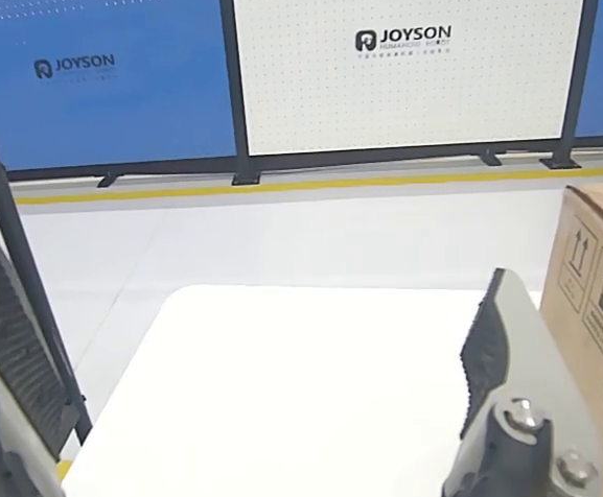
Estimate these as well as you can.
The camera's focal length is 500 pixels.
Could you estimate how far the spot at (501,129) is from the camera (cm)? 235.7 cm or so.
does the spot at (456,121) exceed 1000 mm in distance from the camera yep
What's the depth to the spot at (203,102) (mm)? Somewhere near 2255 mm.
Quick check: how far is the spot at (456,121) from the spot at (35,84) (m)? ~1.954 m
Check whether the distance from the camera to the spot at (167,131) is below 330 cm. yep
